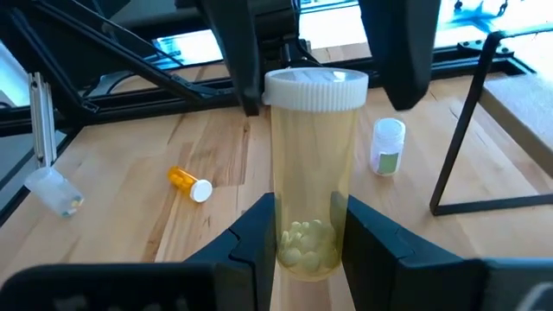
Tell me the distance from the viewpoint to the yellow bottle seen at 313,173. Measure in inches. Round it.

3

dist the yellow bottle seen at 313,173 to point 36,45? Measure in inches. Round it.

21

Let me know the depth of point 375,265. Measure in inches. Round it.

3

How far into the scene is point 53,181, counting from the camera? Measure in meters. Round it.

0.33

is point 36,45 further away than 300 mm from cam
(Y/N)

Y

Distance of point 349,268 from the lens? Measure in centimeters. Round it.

9

